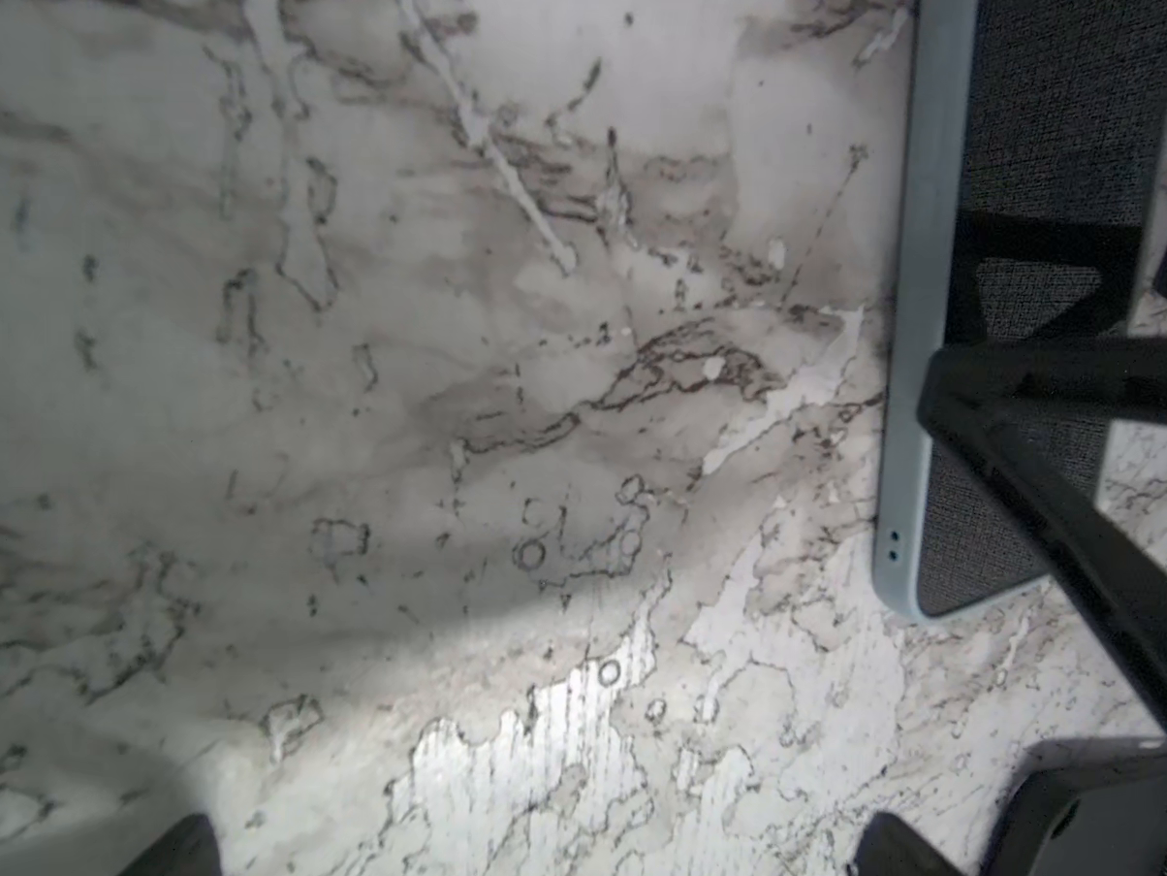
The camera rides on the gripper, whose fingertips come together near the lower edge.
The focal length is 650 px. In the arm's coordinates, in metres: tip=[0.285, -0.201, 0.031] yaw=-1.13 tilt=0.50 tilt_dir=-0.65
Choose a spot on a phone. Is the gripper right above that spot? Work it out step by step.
Phone: at (1025, 137)
Going straight down, the gripper lands at: (459, 750)
Error right in the image ~ 0.119 m
Error up in the image ~ 0.104 m
Image right, in the arm's axes = (cos(yaw), sin(yaw)) = (cos(-1.13), sin(-1.13)) = (0.427, -0.904)
Image up, in the arm's axes = (-sin(yaw), cos(yaw)) = (0.904, 0.427)
Move = error right * image right + error up * image up = 0.119 * (0.427, -0.904) + 0.104 * (0.904, 0.427) = (0.145, -0.063) m
New position = tip + move = (0.285, -0.201) + (0.145, -0.063) = (0.430, -0.264) m
Length of the move = sqrt(0.145**2 + (-0.063)**2) = 0.158 m
Lined up (within 0.02 m)? 0.158 >= 0.02, so no
